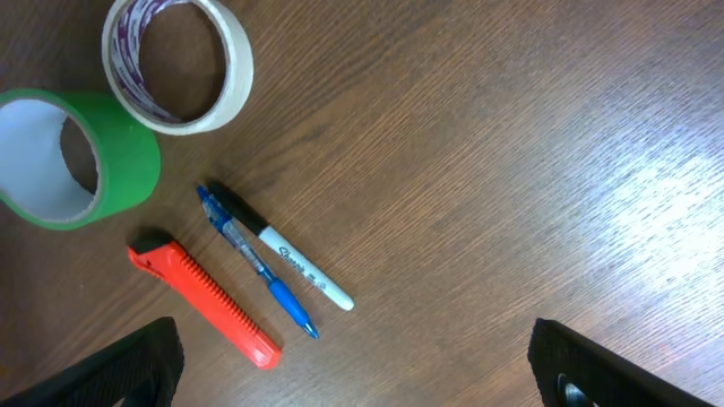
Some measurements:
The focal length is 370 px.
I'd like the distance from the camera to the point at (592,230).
24.1 cm.
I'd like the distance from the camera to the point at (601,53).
21.4 cm.
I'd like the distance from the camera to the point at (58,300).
32.0 cm.
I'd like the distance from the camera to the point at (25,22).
25.8 cm.
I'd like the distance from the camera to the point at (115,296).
31.0 cm.
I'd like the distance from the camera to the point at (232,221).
27.0 cm.
